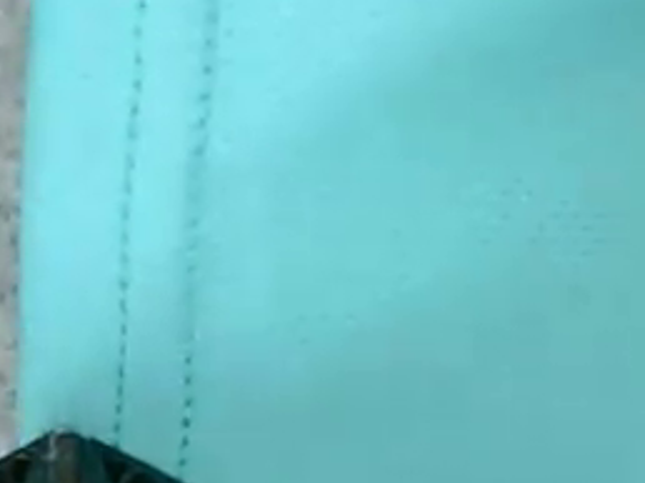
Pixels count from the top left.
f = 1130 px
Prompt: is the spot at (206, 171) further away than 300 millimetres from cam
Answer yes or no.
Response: no

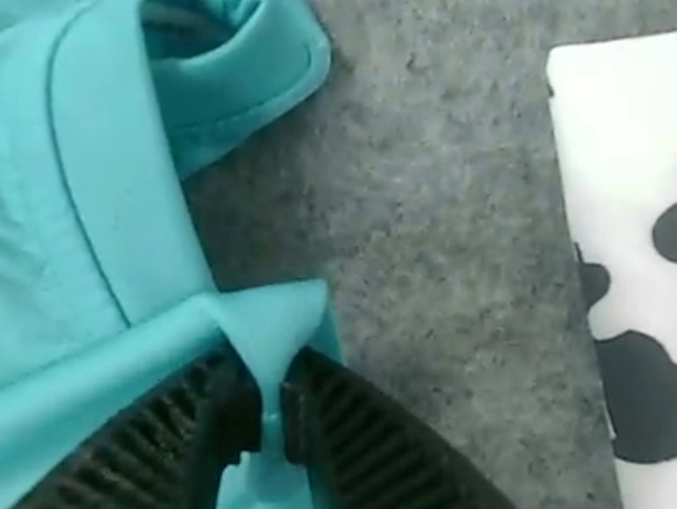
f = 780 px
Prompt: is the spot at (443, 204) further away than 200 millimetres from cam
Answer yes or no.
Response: no

